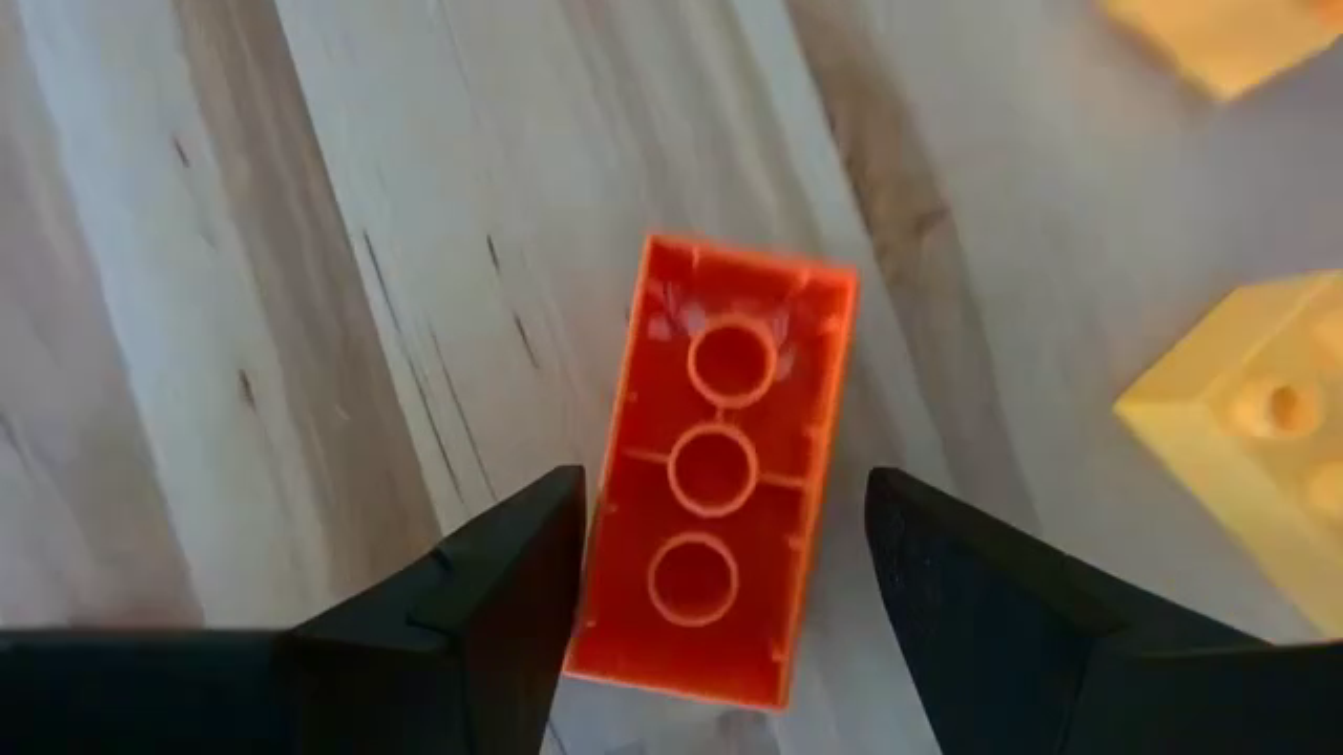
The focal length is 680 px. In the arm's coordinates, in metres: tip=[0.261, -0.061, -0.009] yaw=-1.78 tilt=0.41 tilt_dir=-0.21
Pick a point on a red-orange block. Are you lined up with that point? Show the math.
Red-orange block: pixel (701, 514)
Spot straight below the gripper: (738, 502)
Offset right in the picture ≈ -0.006 m
Offset up in the picture ≈ 0.000 m
Picture right, in the arm's axes = (cos(yaw), sin(yaw)) = (cos(-1.78), sin(-1.78)) = (-0.208, -0.978)
Picture up, in the arm's axes = (-sin(yaw), cos(yaw)) = (0.978, -0.208)
Move = offset right * picture right + offset up * picture up = -0.006 * (-0.208, -0.978) + 0.000 * (0.978, -0.208) = (0.001, 0.006) m
Goal = tip + move = (0.261, -0.061) + (0.001, 0.006) = (0.262, -0.055) m
Length of the move = sqrt(0.001^2 + 0.006^2) = 0.006 m
Lined up (within 0.02 m)? 0.006 < 0.02, so yes
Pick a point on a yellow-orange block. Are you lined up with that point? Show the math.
Yellow-orange block: pixel (1232, 407)
Spot straight below the gripper: (738, 502)
Offset right in the picture ≈ 0.075 m
Offset up in the picture ≈ 0.014 m
Picture right, in the arm's axes = (cos(yaw), sin(yaw)) = (cos(-1.78), sin(-1.78)) = (-0.208, -0.978)
Picture up, in the arm's axes = (-sin(yaw), cos(yaw)) = (0.978, -0.208)
Move = offset right * picture right + offset up * picture up = 0.075 * (-0.208, -0.978) + 0.014 * (0.978, -0.208) = (-0.002, -0.076) m
Goal = tip + move = (0.261, -0.061) + (-0.002, -0.076) = (0.259, -0.137) m
Length of the move = sqrt((-0.002)^2 + (-0.076)^2) = 0.076 m
Lined up (within 0.02 m)? 0.076 >= 0.02, so no
